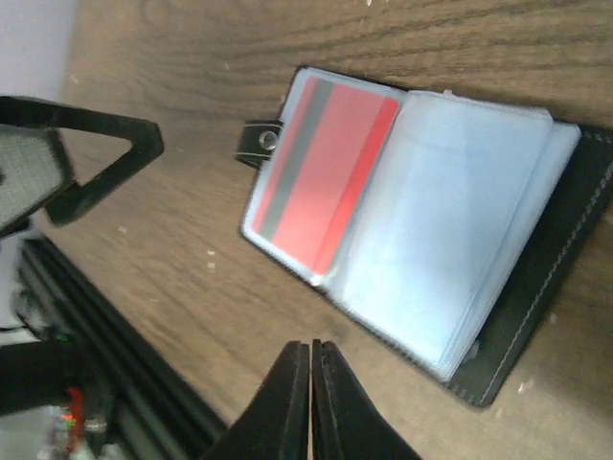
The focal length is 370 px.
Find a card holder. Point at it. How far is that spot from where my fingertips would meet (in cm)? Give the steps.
Where the fingertips would meet: pixel (310, 365), depth ≈ 9.5 cm
Card holder: pixel (477, 379), depth ≈ 13.4 cm
Forward = object depth - fingertip depth = 13.4 - 9.5 = 3.9 cm
Right of the fingertips ≈ 6.1 cm
Down from the fingertips ≈ 1.9 cm
Total distance = sqrt(forward^2 + right^2 + down^2) = sqrt(3.9^2 + 6.1^2 + 1.9^2) = 7.5 cm
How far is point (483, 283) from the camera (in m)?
0.128
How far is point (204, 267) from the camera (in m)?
0.255
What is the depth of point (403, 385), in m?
0.156
